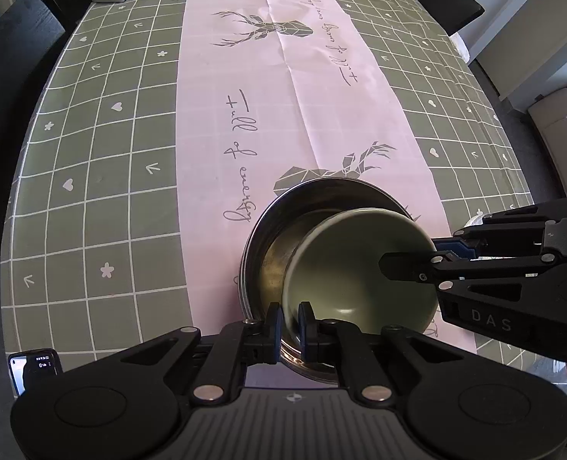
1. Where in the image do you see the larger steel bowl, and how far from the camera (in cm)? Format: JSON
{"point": [269, 230], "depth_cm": 17}
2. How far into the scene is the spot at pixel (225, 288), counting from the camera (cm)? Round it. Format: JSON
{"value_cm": 24}
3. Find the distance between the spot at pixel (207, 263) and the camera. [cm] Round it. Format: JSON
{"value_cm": 25}
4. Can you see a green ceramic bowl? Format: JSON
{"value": true}
